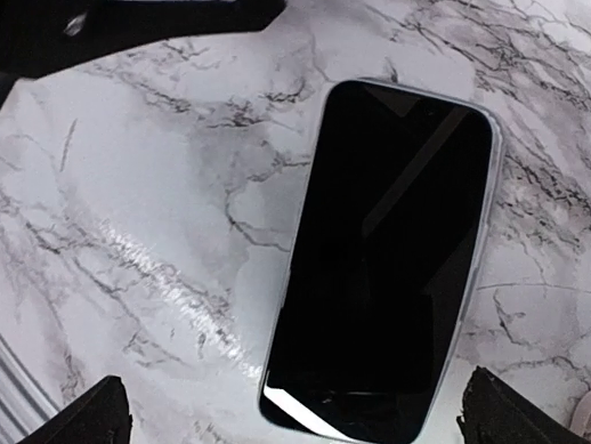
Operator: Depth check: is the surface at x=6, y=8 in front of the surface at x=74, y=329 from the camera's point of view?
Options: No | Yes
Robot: Yes
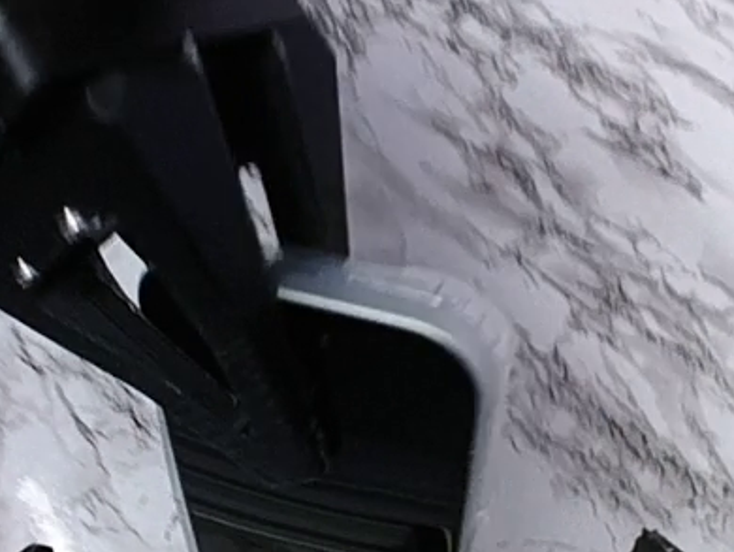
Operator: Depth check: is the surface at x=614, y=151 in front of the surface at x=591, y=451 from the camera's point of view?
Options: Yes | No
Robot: No
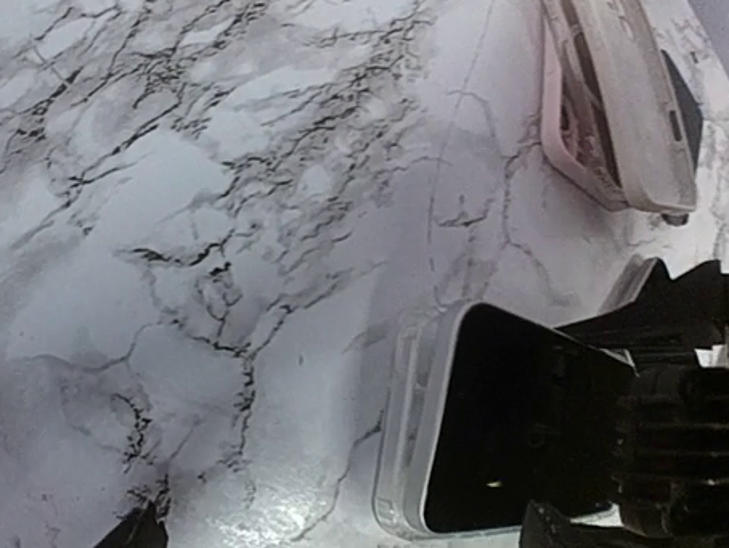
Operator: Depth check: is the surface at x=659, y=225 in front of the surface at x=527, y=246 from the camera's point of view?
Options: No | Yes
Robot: No
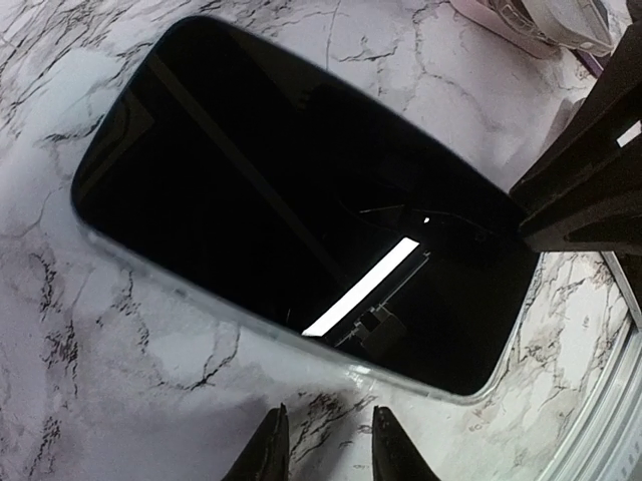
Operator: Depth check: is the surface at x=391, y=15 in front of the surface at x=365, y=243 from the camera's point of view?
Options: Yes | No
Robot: No
